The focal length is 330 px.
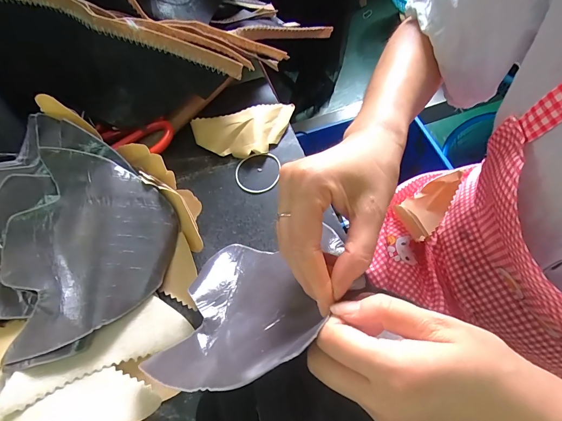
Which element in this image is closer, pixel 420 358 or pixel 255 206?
pixel 420 358

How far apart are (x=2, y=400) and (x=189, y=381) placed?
0.522 feet

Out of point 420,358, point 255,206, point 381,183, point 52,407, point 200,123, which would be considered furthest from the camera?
point 200,123

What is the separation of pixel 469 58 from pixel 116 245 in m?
0.361

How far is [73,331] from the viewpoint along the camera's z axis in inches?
10.66

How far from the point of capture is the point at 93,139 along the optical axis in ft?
1.092

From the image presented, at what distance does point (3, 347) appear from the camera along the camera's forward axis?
28.4 cm

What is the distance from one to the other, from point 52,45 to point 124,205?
0.743ft

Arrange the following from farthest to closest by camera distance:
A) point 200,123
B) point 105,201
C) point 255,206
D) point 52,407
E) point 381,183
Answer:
point 200,123, point 255,206, point 105,201, point 52,407, point 381,183

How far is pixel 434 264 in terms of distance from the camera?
38.1 cm

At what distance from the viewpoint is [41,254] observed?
30.8cm

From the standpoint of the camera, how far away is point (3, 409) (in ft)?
0.822

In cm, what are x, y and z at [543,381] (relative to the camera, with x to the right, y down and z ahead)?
(14.3, 9.3, 17.8)

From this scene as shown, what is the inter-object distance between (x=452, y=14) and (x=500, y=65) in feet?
0.201

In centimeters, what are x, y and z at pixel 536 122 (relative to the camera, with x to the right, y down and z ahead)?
(16.9, -5.8, 21.5)

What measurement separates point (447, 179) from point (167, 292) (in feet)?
1.137

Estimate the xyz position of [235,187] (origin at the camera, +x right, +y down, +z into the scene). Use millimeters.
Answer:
(-52, -26, 374)

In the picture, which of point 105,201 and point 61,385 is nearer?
point 61,385

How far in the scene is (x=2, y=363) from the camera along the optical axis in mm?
276

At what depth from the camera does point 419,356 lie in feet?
0.557

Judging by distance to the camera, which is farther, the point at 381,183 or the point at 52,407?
the point at 52,407

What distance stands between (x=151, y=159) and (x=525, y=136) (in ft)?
1.057

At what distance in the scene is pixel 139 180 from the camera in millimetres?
326
